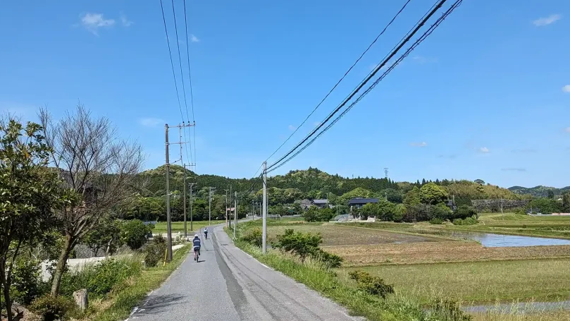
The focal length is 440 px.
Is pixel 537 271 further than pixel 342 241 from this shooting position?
No

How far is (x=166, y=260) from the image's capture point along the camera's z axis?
3041 centimetres

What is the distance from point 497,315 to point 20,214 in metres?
8.69

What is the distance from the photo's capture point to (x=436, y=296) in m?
10.3

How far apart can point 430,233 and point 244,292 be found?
2321 inches

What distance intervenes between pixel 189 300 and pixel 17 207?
758 cm

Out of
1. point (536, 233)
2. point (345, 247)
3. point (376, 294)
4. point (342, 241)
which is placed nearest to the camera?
point (376, 294)

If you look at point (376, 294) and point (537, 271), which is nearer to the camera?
point (376, 294)

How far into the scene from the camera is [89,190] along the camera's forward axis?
14069 mm

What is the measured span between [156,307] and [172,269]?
12.2 m

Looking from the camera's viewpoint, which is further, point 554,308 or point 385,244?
point 385,244

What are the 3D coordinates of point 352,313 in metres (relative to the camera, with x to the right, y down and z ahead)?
(1.57, 3.54, 10.05)

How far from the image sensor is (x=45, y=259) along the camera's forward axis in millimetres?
16948

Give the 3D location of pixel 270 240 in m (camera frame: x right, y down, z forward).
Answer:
(-1.52, 8.92, 48.69)

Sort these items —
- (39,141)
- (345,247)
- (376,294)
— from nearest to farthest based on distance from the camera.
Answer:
(39,141)
(376,294)
(345,247)

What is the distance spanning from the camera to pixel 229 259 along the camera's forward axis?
2993 centimetres

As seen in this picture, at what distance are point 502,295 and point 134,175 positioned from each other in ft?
53.6

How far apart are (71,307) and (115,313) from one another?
4.43 ft

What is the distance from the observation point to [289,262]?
21.6 metres

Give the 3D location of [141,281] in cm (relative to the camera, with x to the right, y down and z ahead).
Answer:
(-577, 489, 1794)

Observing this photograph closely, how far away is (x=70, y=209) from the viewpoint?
12.8 meters

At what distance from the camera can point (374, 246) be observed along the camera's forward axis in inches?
1793

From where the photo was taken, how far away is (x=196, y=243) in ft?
97.7
